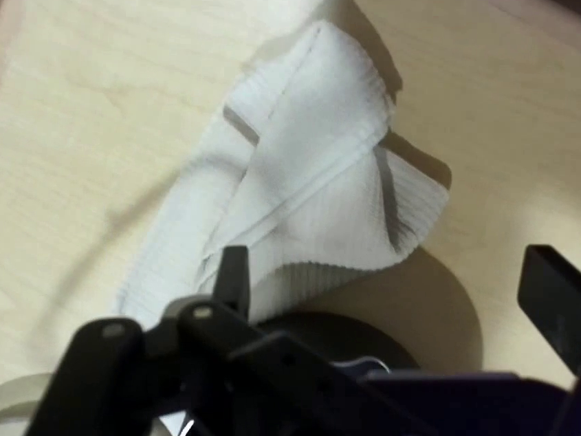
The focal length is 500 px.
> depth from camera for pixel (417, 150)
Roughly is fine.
about 0.39 m
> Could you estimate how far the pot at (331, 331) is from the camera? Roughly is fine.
about 0.38 m
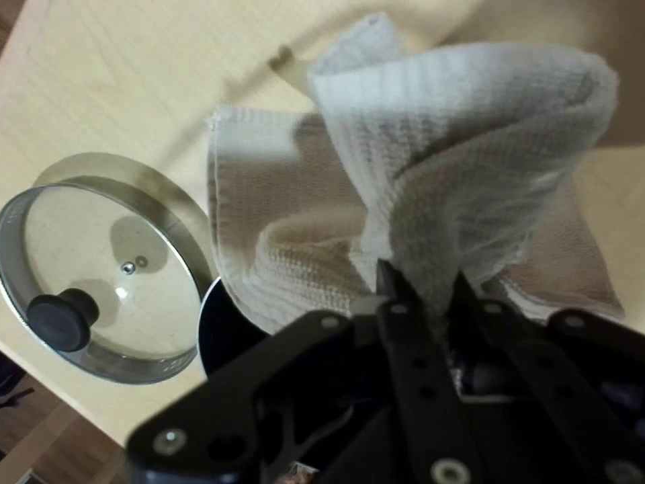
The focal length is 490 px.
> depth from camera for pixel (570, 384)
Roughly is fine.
about 0.09 m
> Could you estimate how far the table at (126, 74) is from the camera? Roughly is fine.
about 0.36 m
